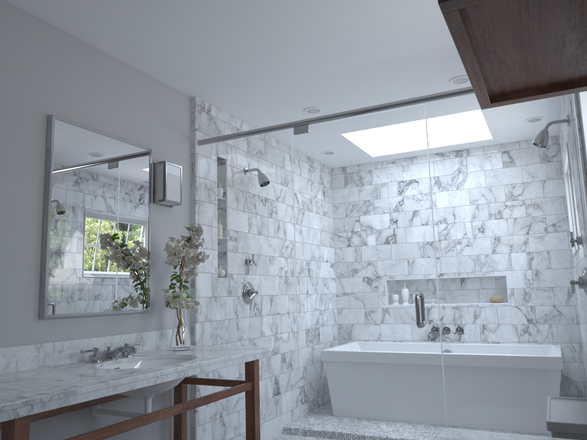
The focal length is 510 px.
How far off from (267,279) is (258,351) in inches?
142

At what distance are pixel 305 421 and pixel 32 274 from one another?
4.19 meters

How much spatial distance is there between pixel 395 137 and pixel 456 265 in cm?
232

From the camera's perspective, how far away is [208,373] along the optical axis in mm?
5689

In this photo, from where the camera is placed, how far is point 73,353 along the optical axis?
2463 millimetres

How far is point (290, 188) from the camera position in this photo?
24.6 feet

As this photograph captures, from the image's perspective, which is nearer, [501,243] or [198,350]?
[198,350]

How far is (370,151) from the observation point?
7.87m

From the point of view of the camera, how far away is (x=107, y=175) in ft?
9.03

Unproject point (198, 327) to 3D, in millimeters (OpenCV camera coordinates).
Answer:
(-618, 700, 3310)

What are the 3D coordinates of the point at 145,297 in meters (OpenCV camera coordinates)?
(-0.85, 0.45, 2.93)

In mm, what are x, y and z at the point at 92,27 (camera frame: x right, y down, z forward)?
(-1023, -979, 2587)

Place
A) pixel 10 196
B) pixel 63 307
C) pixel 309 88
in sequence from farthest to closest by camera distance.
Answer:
1. pixel 309 88
2. pixel 63 307
3. pixel 10 196

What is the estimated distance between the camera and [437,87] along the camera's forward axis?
3.47 m

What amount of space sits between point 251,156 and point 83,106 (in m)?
4.87

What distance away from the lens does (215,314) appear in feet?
19.7

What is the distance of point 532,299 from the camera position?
20.5ft

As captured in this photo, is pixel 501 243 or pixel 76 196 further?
pixel 501 243

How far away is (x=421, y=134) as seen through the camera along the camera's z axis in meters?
7.75

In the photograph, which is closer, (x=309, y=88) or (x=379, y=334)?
(x=309, y=88)

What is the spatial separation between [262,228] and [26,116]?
4578 millimetres

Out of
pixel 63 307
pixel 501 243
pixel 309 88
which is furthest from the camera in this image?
pixel 501 243

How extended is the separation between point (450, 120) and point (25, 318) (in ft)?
22.3
